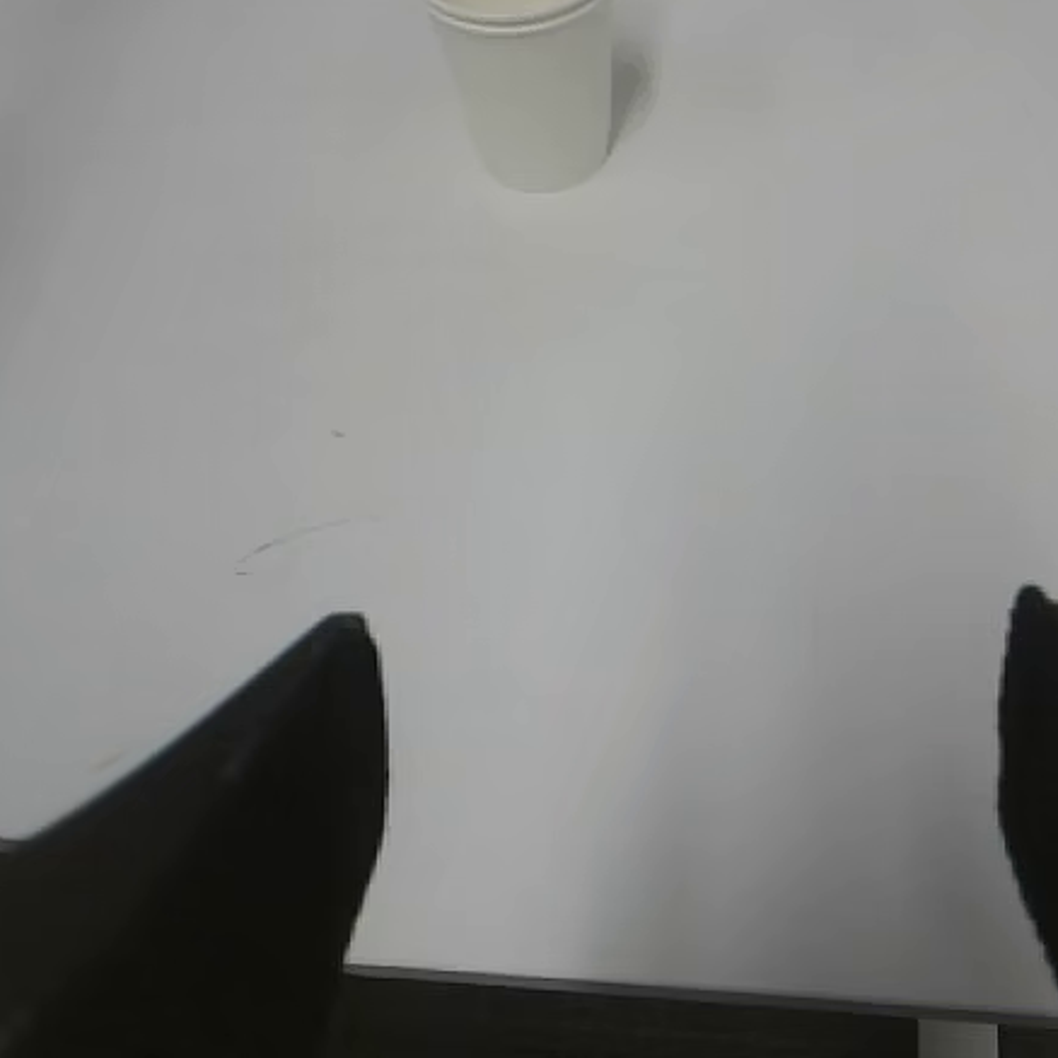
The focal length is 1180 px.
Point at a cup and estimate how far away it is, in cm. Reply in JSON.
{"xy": [518, 44], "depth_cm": 40.8}
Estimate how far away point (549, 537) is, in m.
0.38
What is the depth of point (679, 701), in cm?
34.9
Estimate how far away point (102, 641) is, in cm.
36.1
